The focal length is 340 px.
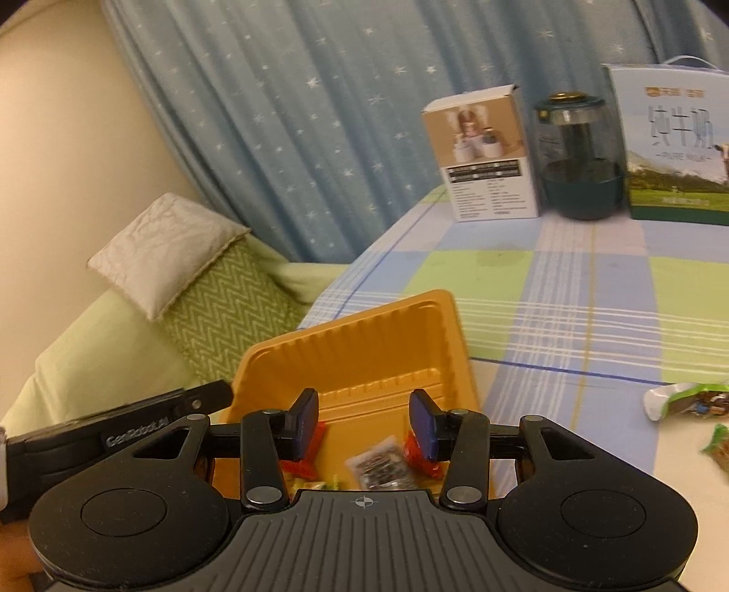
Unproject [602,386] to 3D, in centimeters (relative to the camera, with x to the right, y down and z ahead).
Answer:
(18.8, 5.5, 21.7)

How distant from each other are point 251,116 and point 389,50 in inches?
20.89

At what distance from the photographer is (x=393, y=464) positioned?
0.744 ft

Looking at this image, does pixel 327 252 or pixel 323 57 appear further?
pixel 327 252

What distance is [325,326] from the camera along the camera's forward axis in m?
0.319

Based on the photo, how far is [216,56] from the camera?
763 millimetres

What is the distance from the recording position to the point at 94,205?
95.7 centimetres

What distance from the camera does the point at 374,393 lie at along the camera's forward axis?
1.045 ft

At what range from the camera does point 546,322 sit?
29.2 cm

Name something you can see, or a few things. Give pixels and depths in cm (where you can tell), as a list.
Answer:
- red candy (417, 457)
- orange tray (360, 346): 31.7 cm
- grey packet (381, 467): 22.9 cm

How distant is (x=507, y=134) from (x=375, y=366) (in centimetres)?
34.3

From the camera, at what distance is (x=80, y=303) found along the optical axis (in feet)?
3.041

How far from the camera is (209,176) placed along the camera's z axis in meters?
1.153

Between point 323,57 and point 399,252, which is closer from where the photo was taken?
point 399,252

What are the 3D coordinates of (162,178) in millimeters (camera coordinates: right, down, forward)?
(-844, -578, 1167)

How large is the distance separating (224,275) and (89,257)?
0.596 meters

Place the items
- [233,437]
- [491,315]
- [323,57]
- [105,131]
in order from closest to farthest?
[233,437] → [491,315] → [323,57] → [105,131]

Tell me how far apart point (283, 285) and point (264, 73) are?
2.356ft
